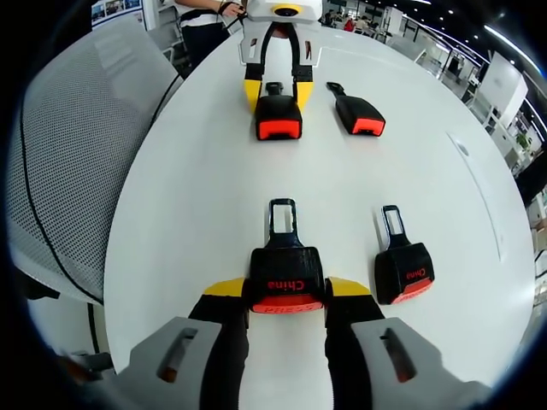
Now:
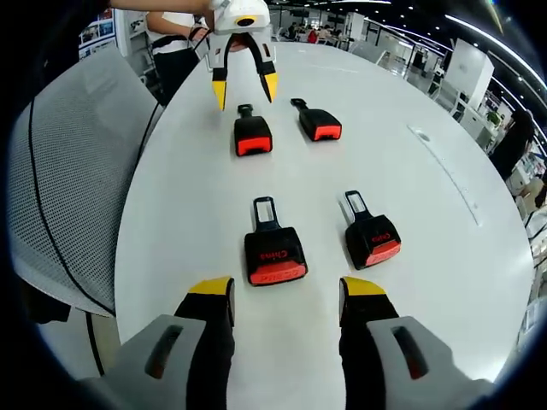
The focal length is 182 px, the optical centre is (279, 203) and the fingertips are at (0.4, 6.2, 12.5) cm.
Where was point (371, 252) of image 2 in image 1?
[402, 291]
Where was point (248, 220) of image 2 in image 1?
[260, 226]
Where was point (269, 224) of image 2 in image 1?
[286, 237]
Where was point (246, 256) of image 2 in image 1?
[251, 280]
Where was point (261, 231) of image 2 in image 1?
[274, 249]
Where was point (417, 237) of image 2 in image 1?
[447, 269]
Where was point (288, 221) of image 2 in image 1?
[310, 233]
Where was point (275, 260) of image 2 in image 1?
[287, 291]
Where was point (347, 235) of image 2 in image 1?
[377, 261]
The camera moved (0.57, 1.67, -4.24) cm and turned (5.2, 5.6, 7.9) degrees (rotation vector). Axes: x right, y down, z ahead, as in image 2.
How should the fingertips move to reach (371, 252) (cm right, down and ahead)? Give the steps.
Match in image 1: (402, 291)
Lens distortion: too large to triangulate
Depth: about 14.8 cm
Right of the camera: about 8.5 cm
Down from the camera: about 4.5 cm
From the fingertips = (right, down, depth) - fingertips = (8.5, 4.5, 14.8) - (0.4, 6.2, 12.5) = (8.1, -1.7, 2.3) cm
Between the fingers? no
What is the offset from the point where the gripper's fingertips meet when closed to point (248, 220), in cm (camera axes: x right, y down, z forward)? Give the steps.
Match in image 1: (260, 226)
Lens distortion: small
Without the rotation = (260, 226) rotated by (-5.2, -5.6, -7.9) degrees = (246, 247)
Disparity in y = 247 - 220 = 27 px
Pixels from centre = 247 - 203 = 44 px
Depth = (focal length * move down - pixels from centre * move ahead) / disparity = (182 * 1.67 - 44 * (-4.24)) / 27 = (303.94 - (-186.56)) / 27 = 490.5 / 27 = 18.2 cm
Right of the camera = (x - centre x) * depth / focal length = (248 - 279) * 18.2 / 182 = -3.1 cm
Down from the camera = (y - centre y) * depth / focal length = (220 - 203) * 18.2 / 182 = 1.7 cm
From the fingertips = (right, down, depth) - fingertips = (-3.1, 1.7, 18.2) - (0.4, 6.2, 12.5) = (-3.5, -4.5, 5.7) cm
Between the fingers? no
